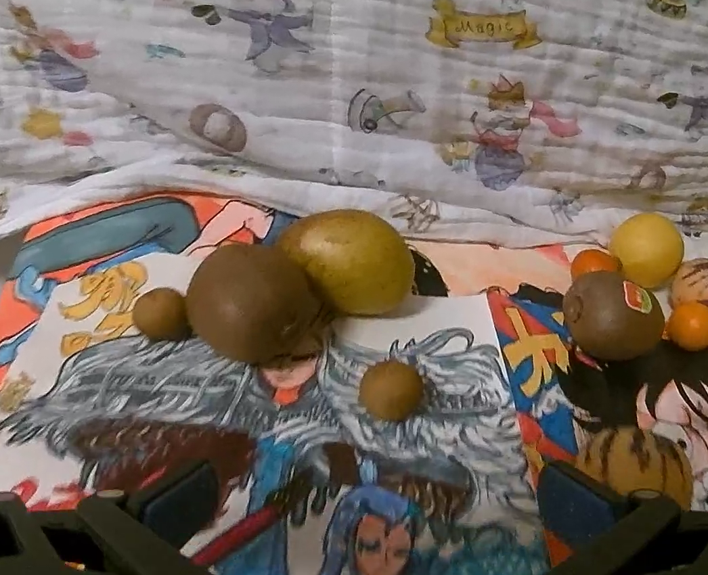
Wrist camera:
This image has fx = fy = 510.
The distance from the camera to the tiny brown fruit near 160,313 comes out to 23.3cm.
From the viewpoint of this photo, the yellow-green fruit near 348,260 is 24.7cm away.
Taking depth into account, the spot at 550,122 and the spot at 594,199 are 8.0cm apart.
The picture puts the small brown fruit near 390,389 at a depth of 21.1cm.
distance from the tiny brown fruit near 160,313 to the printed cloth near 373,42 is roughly 19.2cm
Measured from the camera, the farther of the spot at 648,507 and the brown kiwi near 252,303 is the brown kiwi near 252,303.
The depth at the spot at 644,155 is 32.2cm.
